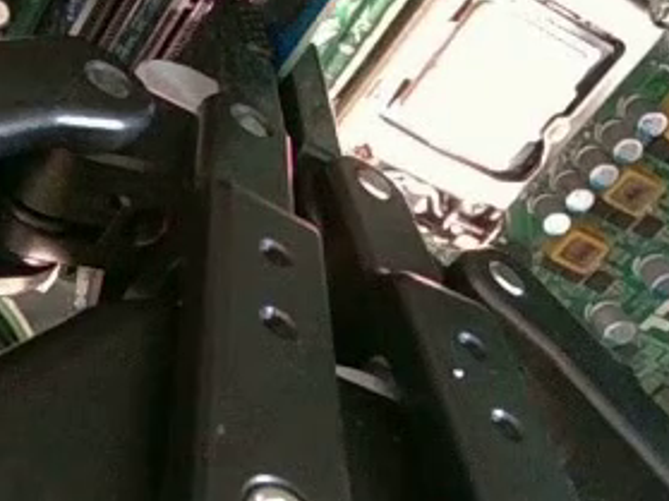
> Need depth of the spot at x=516, y=73 from the camera. (in millimeters)
about 195 millimetres
> The spot at x=432, y=471 is how far from the camera (millimeters)?
about 89 millimetres
> What's the z-distance of the spot at x=492, y=37 from the camera (millimeters)?
about 189 millimetres
> How far away from the viewer does the spot at x=336, y=216 sit (millimeters)?
about 124 millimetres
